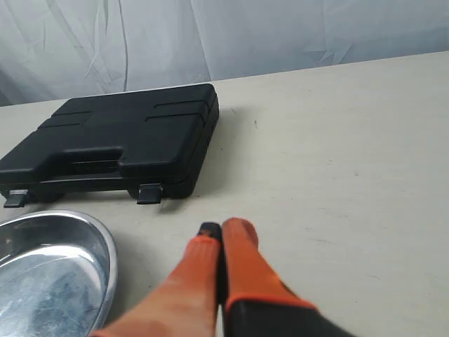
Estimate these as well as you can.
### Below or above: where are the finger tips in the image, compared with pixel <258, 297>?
Above.

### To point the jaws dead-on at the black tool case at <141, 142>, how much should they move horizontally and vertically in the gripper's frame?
10.0 cm left / 6.7 cm down.

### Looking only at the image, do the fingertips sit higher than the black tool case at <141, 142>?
No.

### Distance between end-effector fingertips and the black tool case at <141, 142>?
~33.7 cm.

